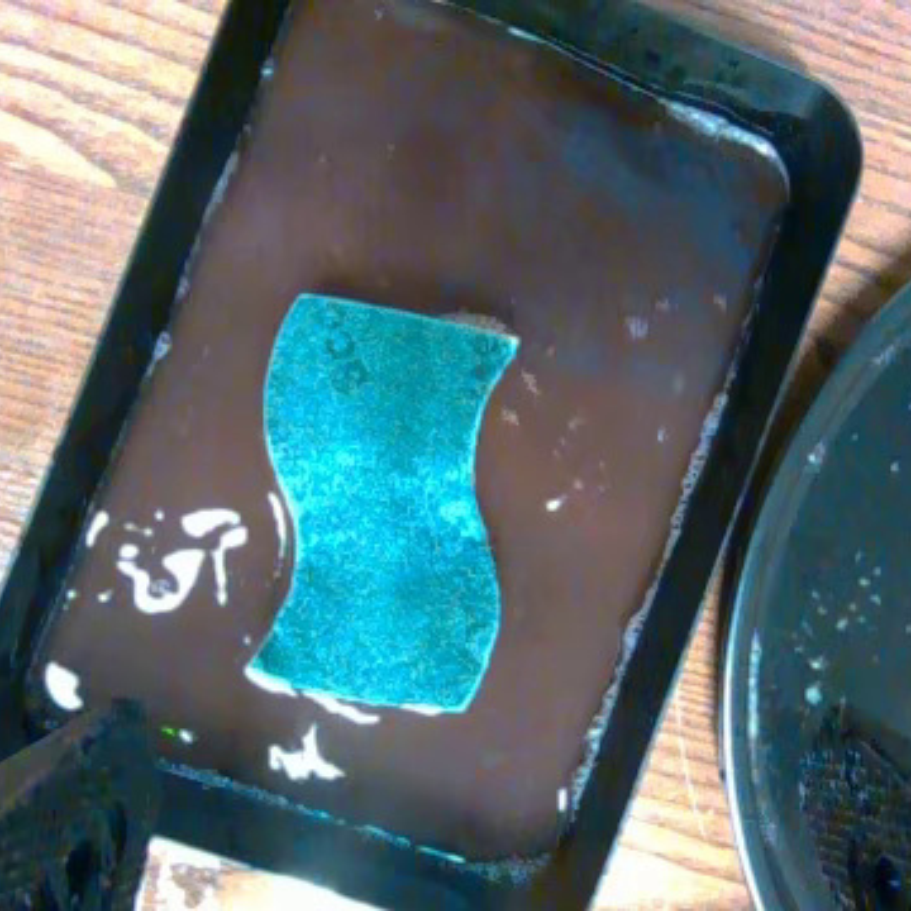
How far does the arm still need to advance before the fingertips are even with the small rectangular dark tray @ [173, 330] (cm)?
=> 17.5 cm
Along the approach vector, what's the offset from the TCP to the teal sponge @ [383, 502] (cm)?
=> 15.8 cm
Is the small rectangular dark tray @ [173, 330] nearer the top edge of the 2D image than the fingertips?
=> yes
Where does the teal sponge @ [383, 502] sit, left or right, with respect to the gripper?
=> left
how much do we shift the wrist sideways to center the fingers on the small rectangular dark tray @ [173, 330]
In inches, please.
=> left: 3.8 in
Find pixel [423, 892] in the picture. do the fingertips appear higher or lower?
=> higher
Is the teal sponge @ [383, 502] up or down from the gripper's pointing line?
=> down
